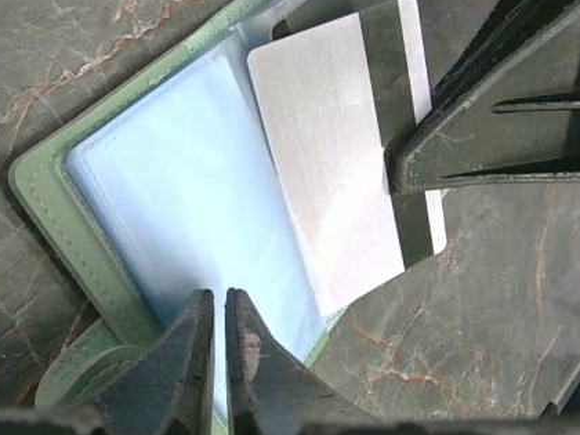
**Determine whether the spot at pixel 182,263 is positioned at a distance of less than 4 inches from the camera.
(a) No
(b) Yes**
(a)

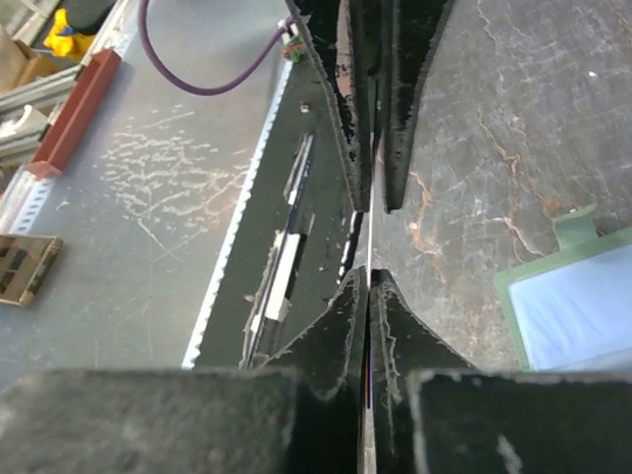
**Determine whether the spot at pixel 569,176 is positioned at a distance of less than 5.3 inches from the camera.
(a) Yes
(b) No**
(b)

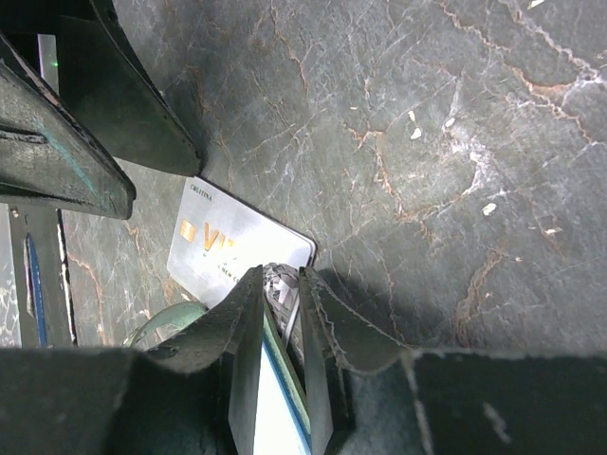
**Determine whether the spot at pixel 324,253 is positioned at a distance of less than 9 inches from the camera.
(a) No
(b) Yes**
(b)

